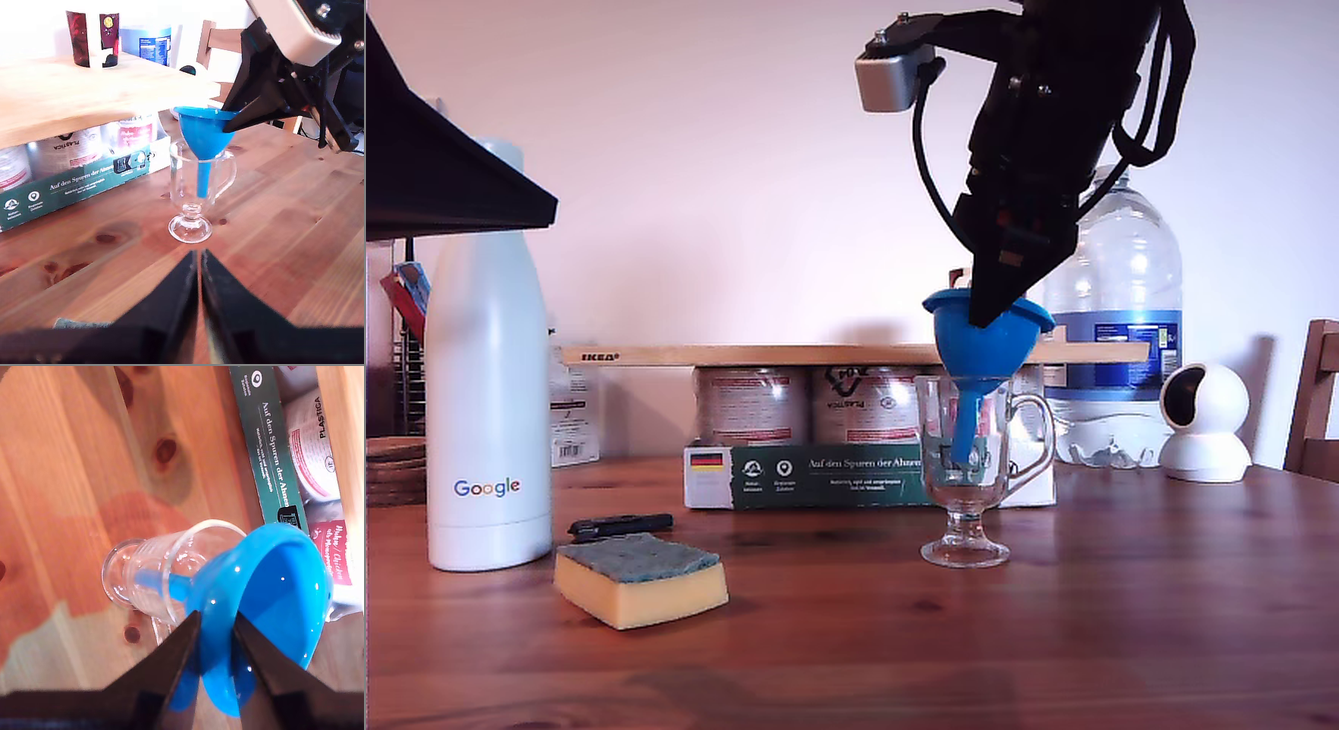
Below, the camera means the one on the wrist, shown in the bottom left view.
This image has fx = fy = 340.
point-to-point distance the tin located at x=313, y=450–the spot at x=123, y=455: 152 mm.
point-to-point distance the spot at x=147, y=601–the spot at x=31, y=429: 146 mm.
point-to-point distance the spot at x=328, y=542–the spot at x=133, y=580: 171 mm.
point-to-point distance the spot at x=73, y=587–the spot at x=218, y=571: 165 mm.
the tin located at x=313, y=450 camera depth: 272 mm.
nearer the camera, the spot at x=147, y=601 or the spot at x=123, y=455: The spot at x=147, y=601.
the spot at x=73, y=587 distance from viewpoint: 256 mm.
